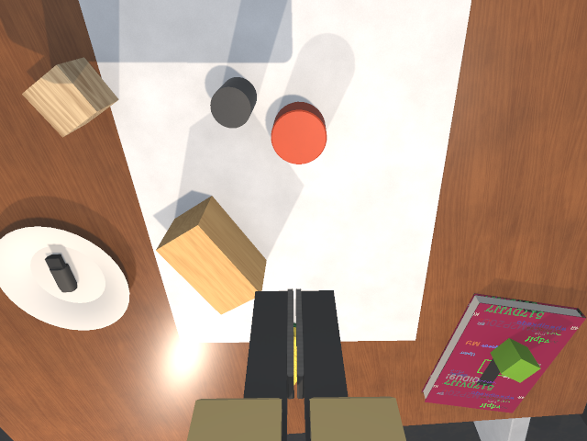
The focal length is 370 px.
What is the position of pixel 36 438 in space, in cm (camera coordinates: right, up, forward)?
(-43.1, -36.5, 62.5)

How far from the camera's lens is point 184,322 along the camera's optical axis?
470 millimetres

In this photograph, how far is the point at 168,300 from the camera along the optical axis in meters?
0.455

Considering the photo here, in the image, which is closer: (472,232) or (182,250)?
(182,250)

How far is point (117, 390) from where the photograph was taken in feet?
1.807

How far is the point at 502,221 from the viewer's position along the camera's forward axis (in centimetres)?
38.4

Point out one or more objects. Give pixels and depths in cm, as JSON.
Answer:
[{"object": "cylinder", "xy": [299, 133], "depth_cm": 31.1}, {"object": "block", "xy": [214, 255], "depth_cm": 34.5}, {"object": "cube", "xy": [515, 360], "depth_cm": 42.6}, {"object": "plate", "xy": [41, 288], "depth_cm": 44.5}, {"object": "book", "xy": [484, 333], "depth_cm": 44.3}, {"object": "plug", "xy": [61, 273], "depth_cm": 41.5}]

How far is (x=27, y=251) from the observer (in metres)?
0.413

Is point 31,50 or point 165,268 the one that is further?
point 165,268

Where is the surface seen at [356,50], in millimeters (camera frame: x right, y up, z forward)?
(51, 139, 304)

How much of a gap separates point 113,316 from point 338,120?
13.74 inches

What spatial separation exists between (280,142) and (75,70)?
0.171 metres

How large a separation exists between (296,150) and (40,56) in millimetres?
230

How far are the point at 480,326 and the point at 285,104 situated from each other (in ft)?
1.110

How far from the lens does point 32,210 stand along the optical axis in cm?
39.5

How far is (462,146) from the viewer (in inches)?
13.56

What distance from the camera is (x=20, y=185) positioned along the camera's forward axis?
37.9 centimetres

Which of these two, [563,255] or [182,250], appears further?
[563,255]
